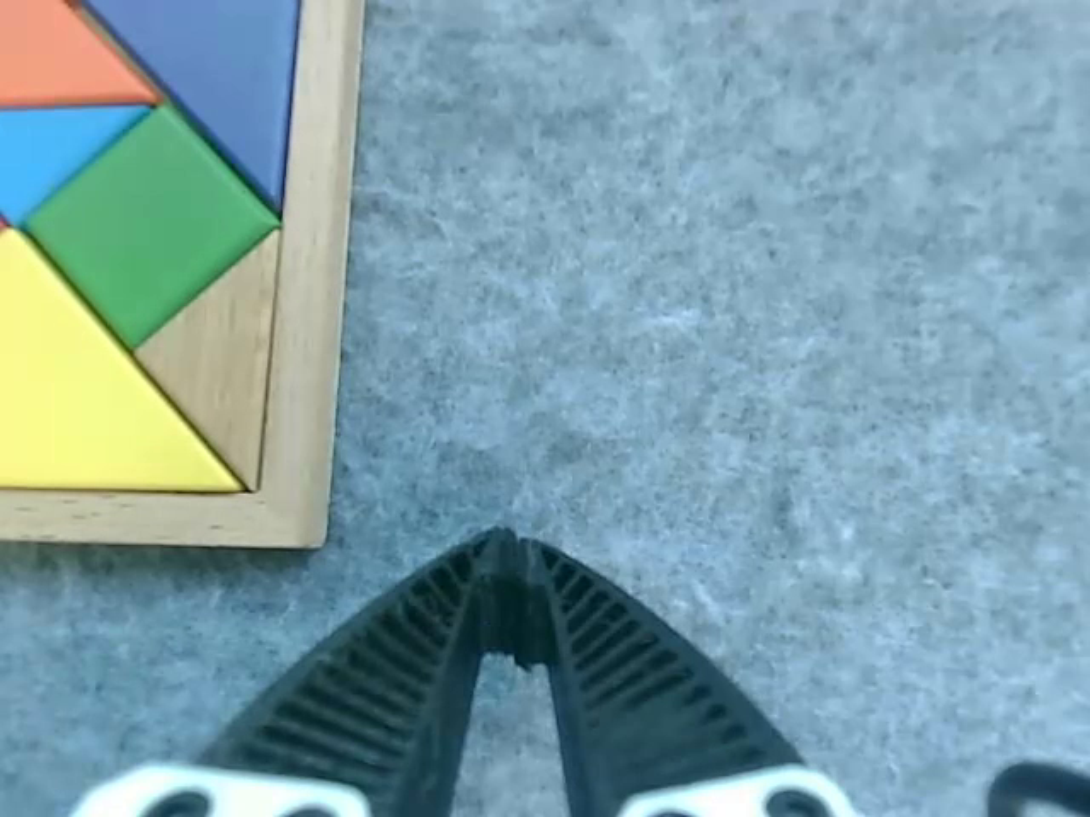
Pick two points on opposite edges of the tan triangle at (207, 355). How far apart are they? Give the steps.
Physical size ≈ 2.3 cm
Endpoints: (139, 349), (268, 361)
Size in the image = √((268 - 139)² + (361 - 349)²) = 130 px
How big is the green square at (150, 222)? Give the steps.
Physical size ≈ 3.5 cm
Endpoints: (77, 287), (222, 161)
Size in the image = √((222 - 77)² + (287 - 161)²) = 192 px
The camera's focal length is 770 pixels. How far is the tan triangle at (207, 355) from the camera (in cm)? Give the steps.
Distance from the camera = focal length × physical size / size in the image = 770 × 2.3 / 130 = 13.6 cm
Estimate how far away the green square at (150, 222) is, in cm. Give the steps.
Distance from the camera = focal length × physical size / size in the image = 770 × 3.5 / 192 = 14.0 cm
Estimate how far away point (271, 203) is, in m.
0.142
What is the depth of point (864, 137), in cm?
14.8
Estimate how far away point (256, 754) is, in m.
0.080
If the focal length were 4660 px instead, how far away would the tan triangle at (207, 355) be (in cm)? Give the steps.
Distance from the camera = focal length × physical size / size in the image = 4660 × 2.3 / 130 = 82.4 cm
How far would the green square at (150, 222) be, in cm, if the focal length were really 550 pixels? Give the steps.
Distance from the camera = focal length × physical size / size in the image = 550 × 3.5 / 192 = 10.0 cm
